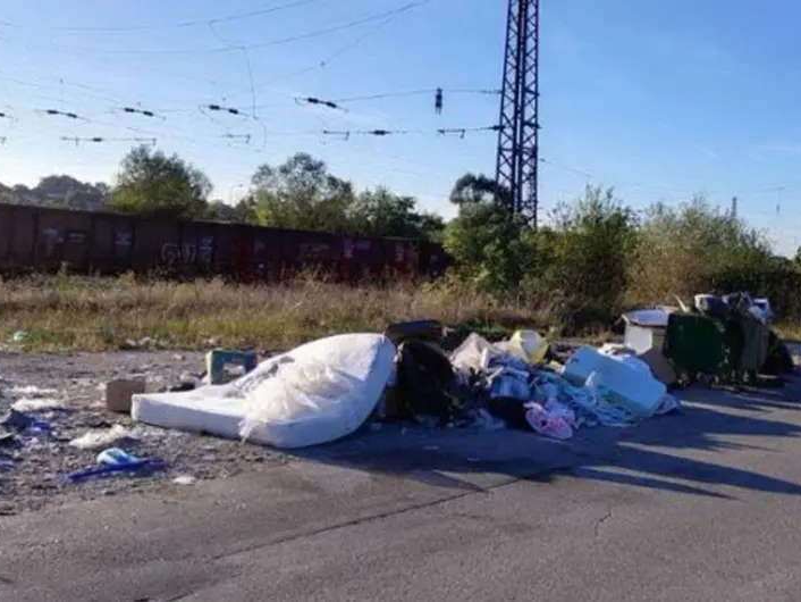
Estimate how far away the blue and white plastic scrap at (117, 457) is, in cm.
747.7
